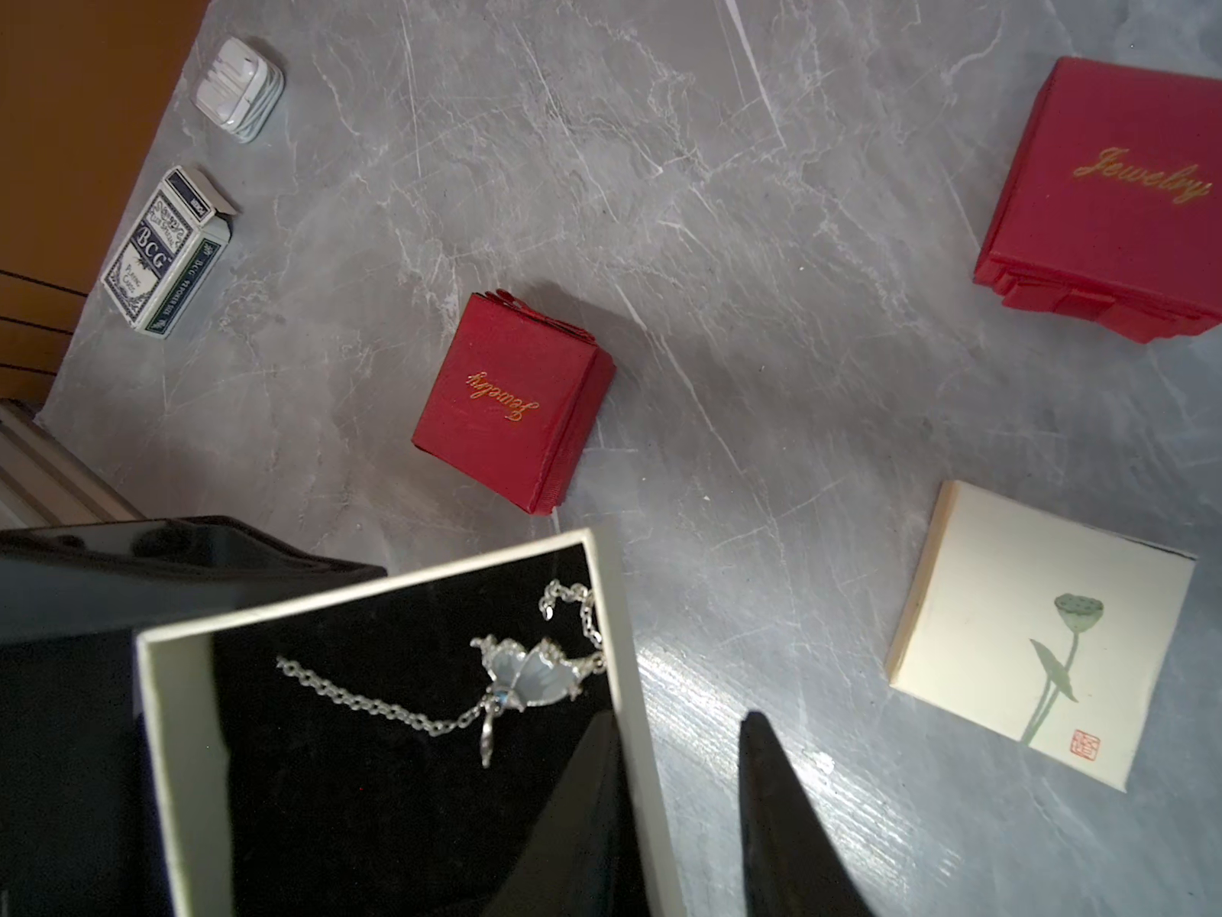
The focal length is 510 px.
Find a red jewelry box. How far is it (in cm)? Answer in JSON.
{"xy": [523, 380], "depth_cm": 26.5}
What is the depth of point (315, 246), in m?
0.360
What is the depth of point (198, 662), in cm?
9.7
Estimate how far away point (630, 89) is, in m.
0.305
